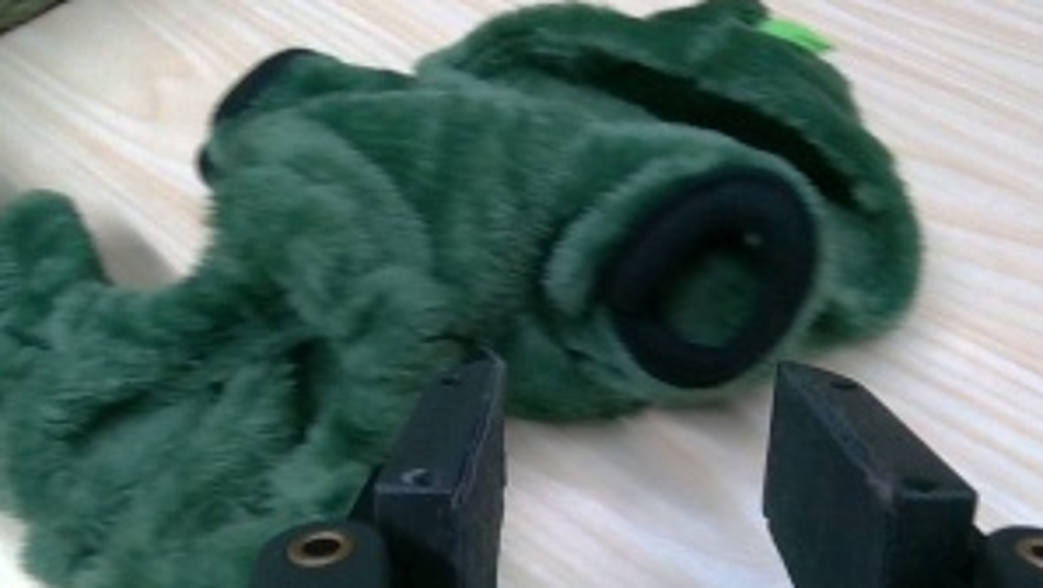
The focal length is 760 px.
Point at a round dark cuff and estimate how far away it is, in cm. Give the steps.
Location: (715, 274)
Endpoints: (635, 358), (796, 197)
Span in the image = √((796 - 635)² + (358 - 197)²) = 228 px
Actual span ≈ 4.6 cm
Distance from the camera = focal length × actual span / span in the image = 760 × 4.6 / 228 = 15.3 cm
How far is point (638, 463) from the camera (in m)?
0.182
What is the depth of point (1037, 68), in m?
0.243
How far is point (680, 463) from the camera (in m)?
0.181
